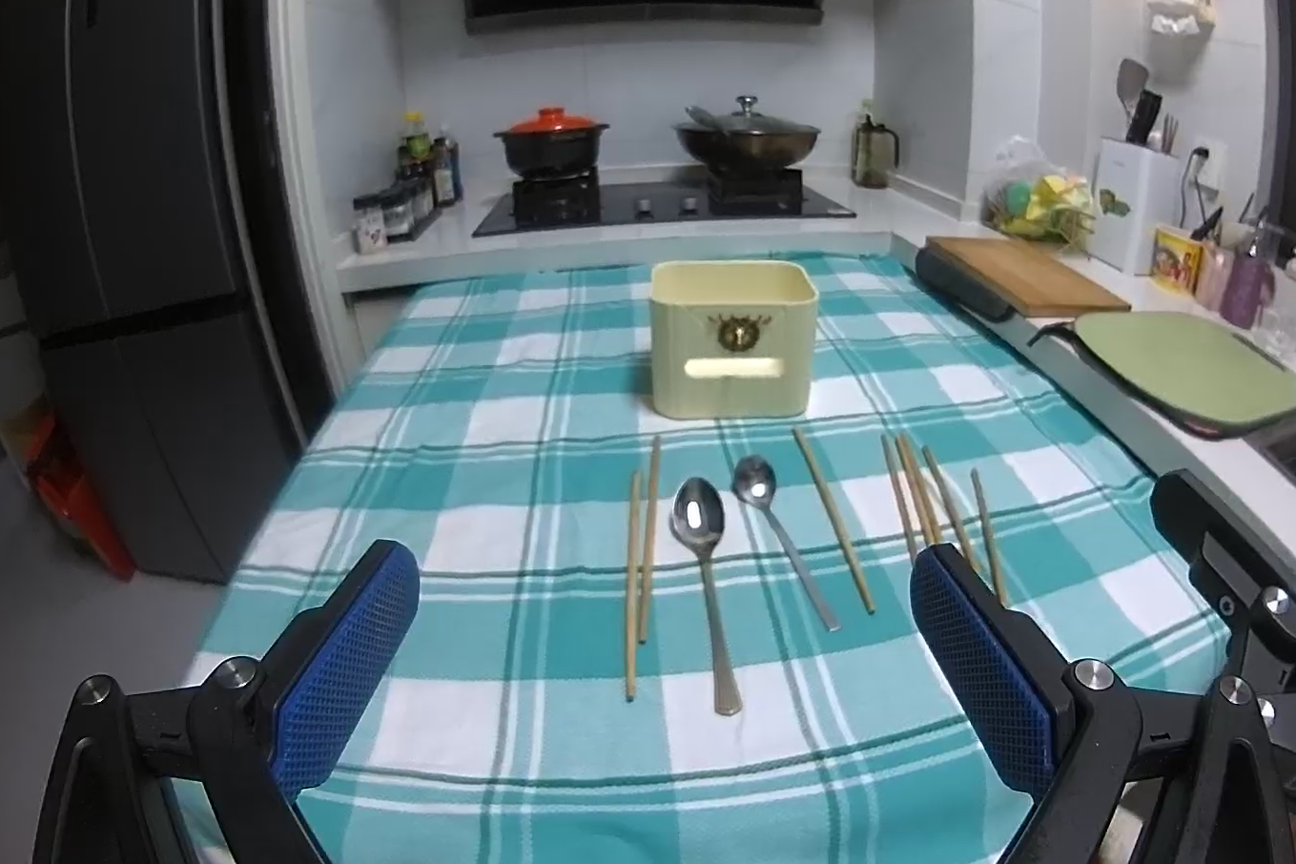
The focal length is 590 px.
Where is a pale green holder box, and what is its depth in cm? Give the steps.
Position in the image: (731, 327)
Endpoints: (651, 341), (814, 338)
Span in the image = √((814 - 651)² + (341 - 338)²) = 163 px
Physical span ≈ 15.6 cm
Depth = focal length × physical span / span in the image = 590 × 15.6 / 163 = 56.5 cm
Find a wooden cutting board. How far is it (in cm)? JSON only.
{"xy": [1018, 271], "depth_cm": 75.6}
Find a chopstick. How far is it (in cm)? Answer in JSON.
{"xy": [800, 439], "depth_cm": 54.8}
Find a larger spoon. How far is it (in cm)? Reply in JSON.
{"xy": [700, 507], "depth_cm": 44.2}
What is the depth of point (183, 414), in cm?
97.0
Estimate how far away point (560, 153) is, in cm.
113.5
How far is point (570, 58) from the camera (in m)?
1.323
